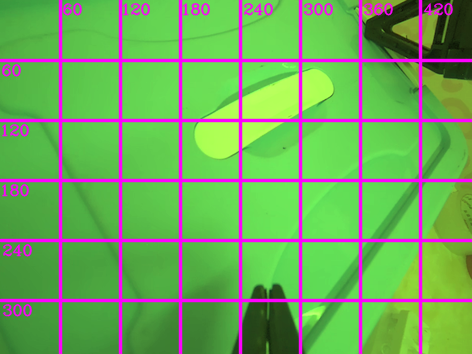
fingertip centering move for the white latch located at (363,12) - 0.100 metres to the right, then 0.089 metres up.
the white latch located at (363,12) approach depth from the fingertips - 0.220 metres.
